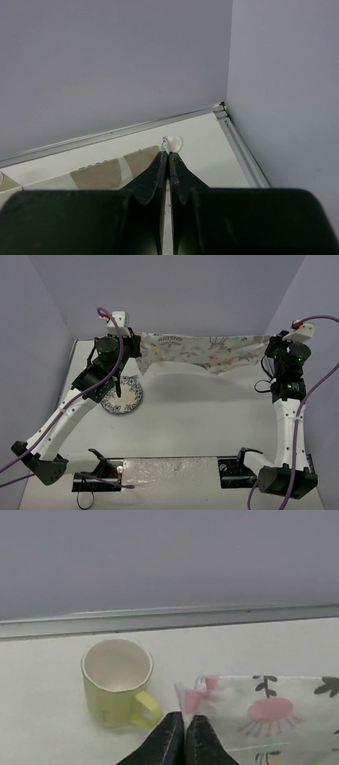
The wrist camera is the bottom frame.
(1) Which of these is closer to the viewer: the spot at (x=303, y=669) or the yellow-green cup at pixel (x=117, y=683)?
Solution: the yellow-green cup at pixel (x=117, y=683)
(2) Which of these is closer to the viewer: the spot at (x=208, y=618) or the spot at (x=204, y=738)?
Solution: the spot at (x=204, y=738)
(3) Which of these is closer to the viewer: the spot at (x=147, y=656) or the spot at (x=27, y=613)?
Solution: the spot at (x=147, y=656)
(4) Which of these is closer to the viewer: the spot at (x=65, y=624) or the spot at (x=21, y=527)?
Solution: the spot at (x=21, y=527)
(5) I need the actual distance from the spot at (x=147, y=656) to the yellow-green cup at pixel (x=117, y=683), not the on-screen one.
Solution: approx. 5.3 cm
(6) What's the 3D distance the spot at (x=204, y=738) to the spot at (x=208, y=618)?
Solution: approx. 64.5 cm
